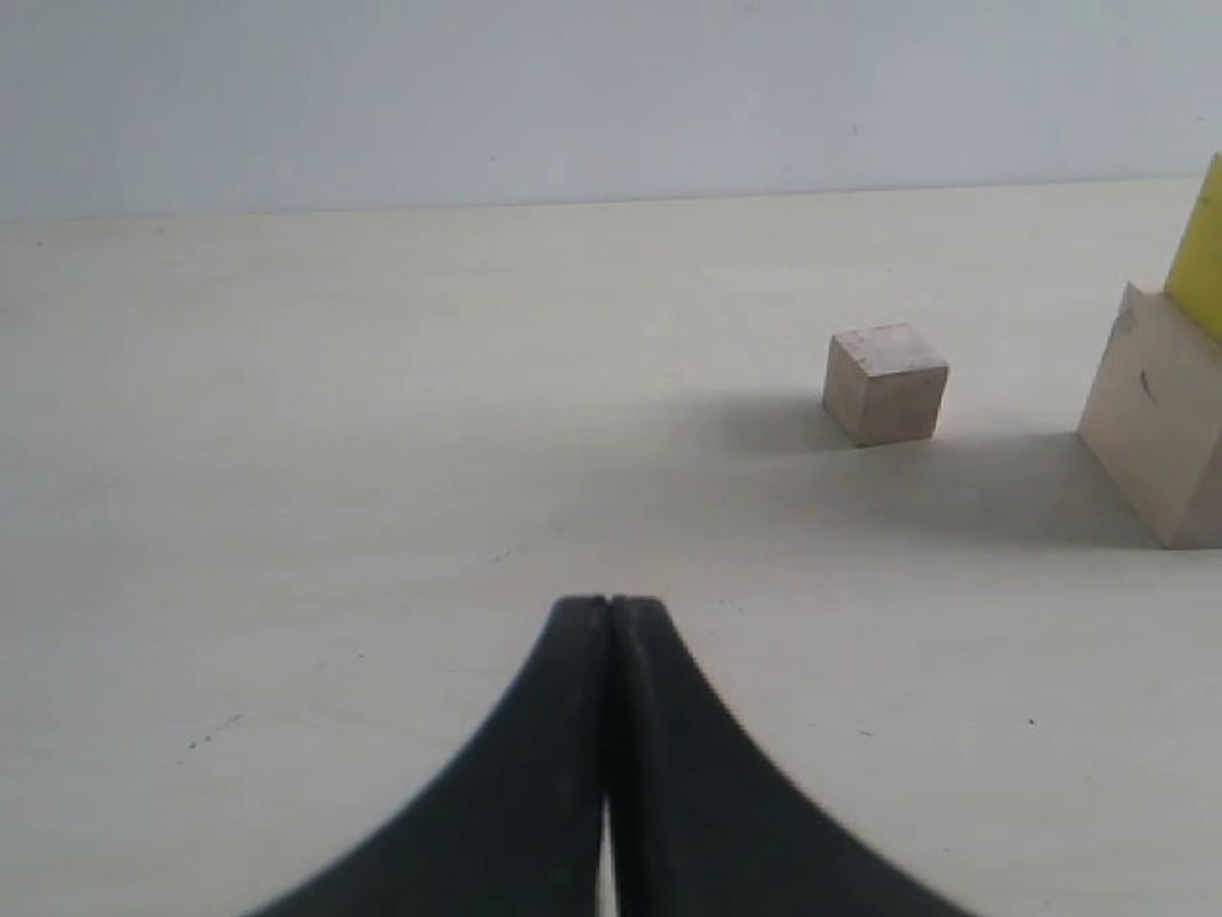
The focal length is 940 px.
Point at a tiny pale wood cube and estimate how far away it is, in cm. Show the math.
Position in the image: (884, 386)
Edges: (824, 392), (947, 376)
Size in the image = √((947 − 824)² + (392 − 376)²) = 124 px
True size ≈ 5.7 cm
Distance = focal length × true size ÷ size in the image = 940 × 5.7 ÷ 124 = 43.2 cm
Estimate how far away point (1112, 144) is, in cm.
67.7
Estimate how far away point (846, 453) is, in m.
0.432
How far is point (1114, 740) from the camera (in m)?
0.310
